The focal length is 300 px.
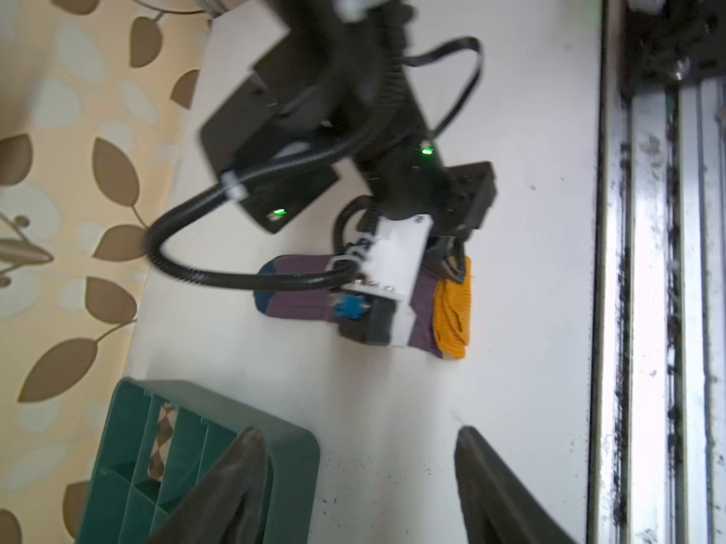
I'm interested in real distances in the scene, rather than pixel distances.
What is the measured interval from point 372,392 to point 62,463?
0.59 metres

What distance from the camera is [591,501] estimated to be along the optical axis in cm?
23.4

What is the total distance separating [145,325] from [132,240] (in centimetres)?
16.2

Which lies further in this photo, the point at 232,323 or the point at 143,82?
the point at 143,82

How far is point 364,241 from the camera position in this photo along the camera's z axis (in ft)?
0.70

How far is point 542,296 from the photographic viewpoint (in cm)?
27.6

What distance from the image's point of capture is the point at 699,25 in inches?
9.75

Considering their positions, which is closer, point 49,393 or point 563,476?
point 563,476

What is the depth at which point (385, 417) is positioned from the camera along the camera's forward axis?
319 millimetres

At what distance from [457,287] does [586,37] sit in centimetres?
26.7

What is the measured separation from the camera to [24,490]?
19.04 inches

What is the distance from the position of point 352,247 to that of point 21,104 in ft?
2.00

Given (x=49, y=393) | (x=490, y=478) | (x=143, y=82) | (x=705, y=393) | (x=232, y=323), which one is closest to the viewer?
(x=490, y=478)

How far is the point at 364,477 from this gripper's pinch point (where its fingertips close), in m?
0.27

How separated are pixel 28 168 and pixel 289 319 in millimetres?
476

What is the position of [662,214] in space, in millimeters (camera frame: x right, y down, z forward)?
(243, -44, 247)

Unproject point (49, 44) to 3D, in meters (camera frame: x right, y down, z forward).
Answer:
(-0.501, -0.339, 0.482)

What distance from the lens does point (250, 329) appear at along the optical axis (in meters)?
0.43

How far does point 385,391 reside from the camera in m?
0.33

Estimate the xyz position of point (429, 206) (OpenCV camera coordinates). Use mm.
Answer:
(47, -43, 216)

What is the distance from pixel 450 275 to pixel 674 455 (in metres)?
0.20

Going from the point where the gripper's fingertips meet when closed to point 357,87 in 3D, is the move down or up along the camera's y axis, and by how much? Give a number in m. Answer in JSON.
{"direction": "up", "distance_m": 0.134}

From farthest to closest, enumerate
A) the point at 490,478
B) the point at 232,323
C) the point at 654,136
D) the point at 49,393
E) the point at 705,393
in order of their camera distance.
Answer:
the point at 49,393
the point at 232,323
the point at 654,136
the point at 705,393
the point at 490,478

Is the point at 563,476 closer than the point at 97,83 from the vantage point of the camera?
Yes

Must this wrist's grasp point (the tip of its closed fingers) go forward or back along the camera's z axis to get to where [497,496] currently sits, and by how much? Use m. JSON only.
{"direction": "back", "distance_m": 0.028}

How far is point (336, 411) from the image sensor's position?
34.7cm

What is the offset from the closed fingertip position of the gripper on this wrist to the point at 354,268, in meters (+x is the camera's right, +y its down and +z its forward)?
(-0.005, -0.053, 0.102)
